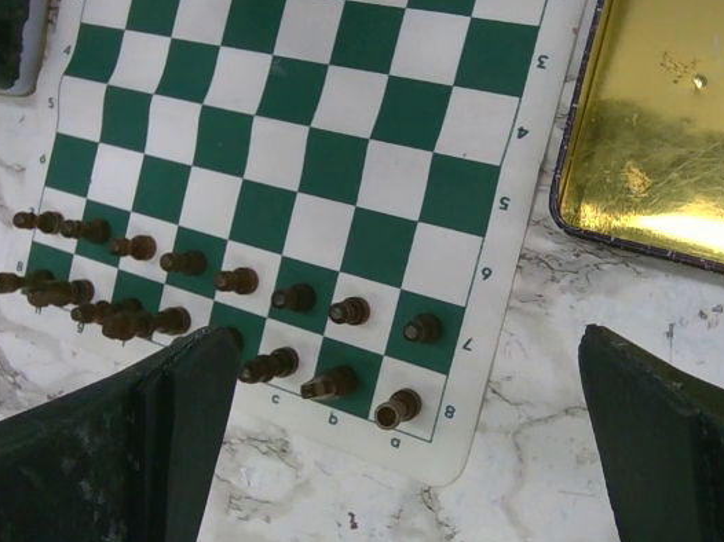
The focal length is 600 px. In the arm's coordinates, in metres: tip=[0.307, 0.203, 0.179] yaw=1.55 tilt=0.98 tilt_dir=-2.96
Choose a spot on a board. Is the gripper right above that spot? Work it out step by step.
Board: at (299, 125)
Going straight down, the gripper lands at: (508, 323)
Error right in the picture ≈ -0.116 m
Error up in the picture ≈ 0.111 m
Picture right, in the arm's axes = (cos(yaw), sin(yaw)) = (cos(1.55), sin(1.55)) = (0.021, 1.000)
Picture up, in the arm's axes = (-sin(yaw), cos(yaw)) = (-1.000, 0.021)
Move = error right × picture right + error up × picture up = -0.116 × (0.021, 1.000) + 0.111 × (-1.000, 0.021) = (-0.113, -0.114) m
New position = tip + move = (0.307, 0.203) + (-0.113, -0.114) = (0.194, 0.089) m
Length of the move = √((-0.113)² + (-0.114)²) = 0.161 m
Lined up (within 0.02 m)? 0.161 ≥ 0.02, so no
